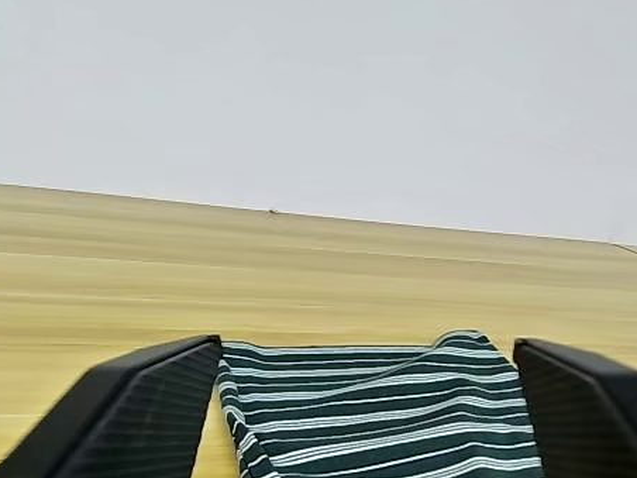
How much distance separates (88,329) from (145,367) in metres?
0.362

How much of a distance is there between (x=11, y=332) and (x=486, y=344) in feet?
1.406

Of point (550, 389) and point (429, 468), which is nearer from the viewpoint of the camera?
point (550, 389)

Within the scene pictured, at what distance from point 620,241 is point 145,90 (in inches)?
39.22

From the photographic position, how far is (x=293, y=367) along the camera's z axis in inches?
14.12

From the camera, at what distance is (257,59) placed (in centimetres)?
75.8

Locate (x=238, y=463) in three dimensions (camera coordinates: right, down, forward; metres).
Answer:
(-0.050, 0.139, 0.253)

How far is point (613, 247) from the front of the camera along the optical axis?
0.932 meters

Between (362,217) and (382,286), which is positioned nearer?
(382,286)

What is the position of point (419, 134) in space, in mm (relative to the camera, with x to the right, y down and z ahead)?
(189, -191, 818)

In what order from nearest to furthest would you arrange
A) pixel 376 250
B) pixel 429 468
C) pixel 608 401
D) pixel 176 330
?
1. pixel 608 401
2. pixel 429 468
3. pixel 176 330
4. pixel 376 250

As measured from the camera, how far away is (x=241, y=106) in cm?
77.9

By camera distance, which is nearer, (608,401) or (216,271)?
(608,401)

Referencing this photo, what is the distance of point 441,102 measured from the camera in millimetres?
803

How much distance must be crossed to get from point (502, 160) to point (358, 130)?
0.293 metres

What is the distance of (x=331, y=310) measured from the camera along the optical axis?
479mm

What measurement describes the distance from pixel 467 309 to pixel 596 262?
1.498ft

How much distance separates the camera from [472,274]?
65.4 centimetres

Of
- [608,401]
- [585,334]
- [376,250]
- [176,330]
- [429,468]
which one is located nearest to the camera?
[608,401]

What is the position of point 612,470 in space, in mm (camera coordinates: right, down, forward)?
(42, 33, 54)

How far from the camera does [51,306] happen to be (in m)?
0.411

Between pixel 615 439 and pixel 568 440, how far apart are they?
1.4 centimetres

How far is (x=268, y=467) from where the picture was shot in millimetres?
237
